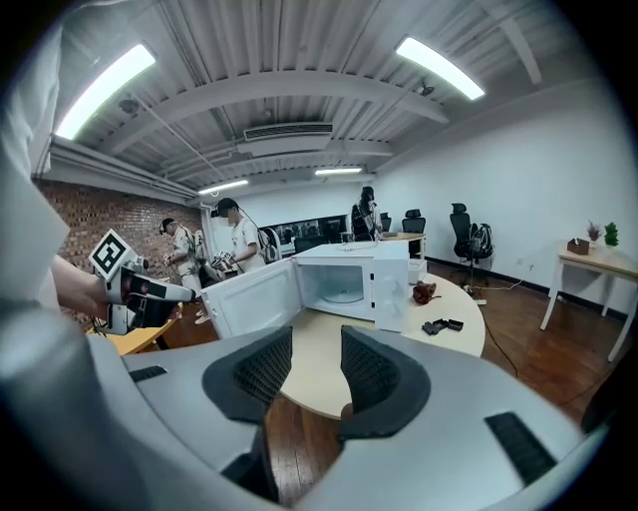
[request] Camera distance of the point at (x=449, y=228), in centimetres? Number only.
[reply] 229.9
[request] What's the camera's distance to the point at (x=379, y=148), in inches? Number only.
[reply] 118.8
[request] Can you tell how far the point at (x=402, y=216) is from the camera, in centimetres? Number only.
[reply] 345.9
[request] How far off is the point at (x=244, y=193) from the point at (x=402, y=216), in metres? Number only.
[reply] 4.242
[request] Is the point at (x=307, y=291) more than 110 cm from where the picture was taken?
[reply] No.
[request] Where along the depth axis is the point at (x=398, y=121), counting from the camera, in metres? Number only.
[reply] 2.132
